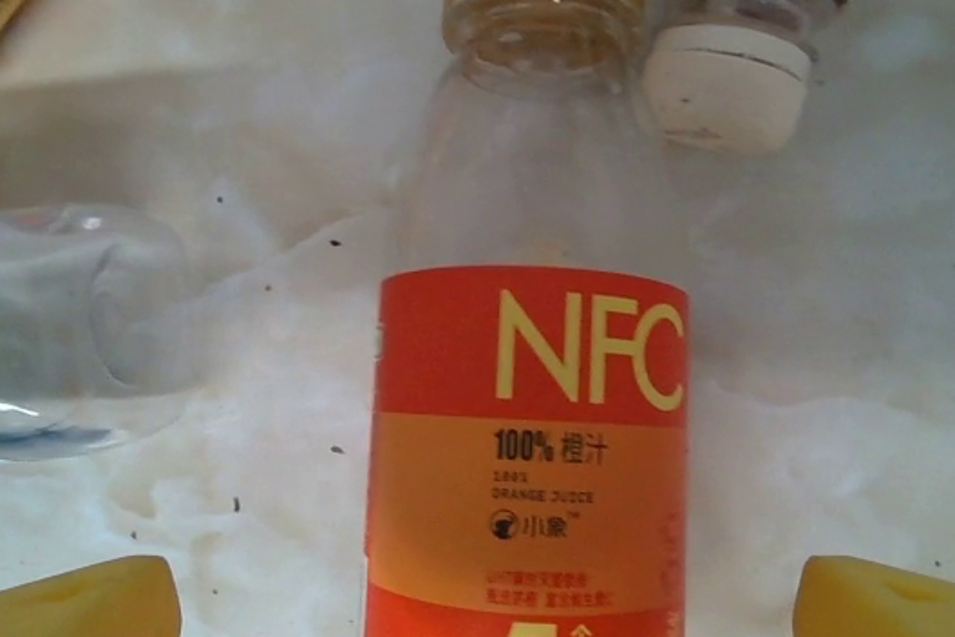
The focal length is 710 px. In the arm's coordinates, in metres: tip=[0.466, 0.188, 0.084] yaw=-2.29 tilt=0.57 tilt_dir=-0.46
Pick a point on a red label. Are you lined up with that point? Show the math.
Red label: at (525, 627)
Spot straight below the gripper: (499, 571)
Error right in the image ≈ 0.004 m
Error up in the image ≈ -0.008 m
Image right, in the arm's axes = (cos(yaw), sin(yaw)) = (cos(-2.29), sin(-2.29)) = (-0.659, -0.752)
Image up, in the arm's axes = (-sin(yaw), cos(yaw)) = (0.752, -0.659)
Move = error right · image right + error up · image up = 0.004 · (-0.659, -0.752) + (-0.008) · (0.752, -0.659) = (-0.009, 0.002) m
Goal = tip + move = (0.466, 0.188) + (-0.009, 0.002) = (0.457, 0.190) m
Length of the move = √((-0.009)² + 0.002²) = 0.009 m
Lined up (within 0.02 m)? 0.009 < 0.02, so yes
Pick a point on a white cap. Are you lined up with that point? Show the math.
White cap: at (726, 87)
Spot straight below the gripper: (499, 571)
Error right in the image ≈ 0.040 m
Error up in the image ≈ 0.083 m
Image right, in the arm's axes = (cos(yaw), sin(yaw)) = (cos(-2.29), sin(-2.29)) = (-0.659, -0.752)
Image up, in the arm's axes = (-sin(yaw), cos(yaw)) = (0.752, -0.659)
Move = error right · image right + error up · image up = 0.040 · (-0.659, -0.752) + 0.083 · (0.752, -0.659) = (0.036, -0.085) m
Goal = tip + move = (0.466, 0.188) + (0.036, -0.085) = (0.502, 0.103) m
Length of the move = √(0.036² + (-0.085)²) = 0.092 m
Lined up (within 0.02 m)? 0.092 ≥ 0.02, so no
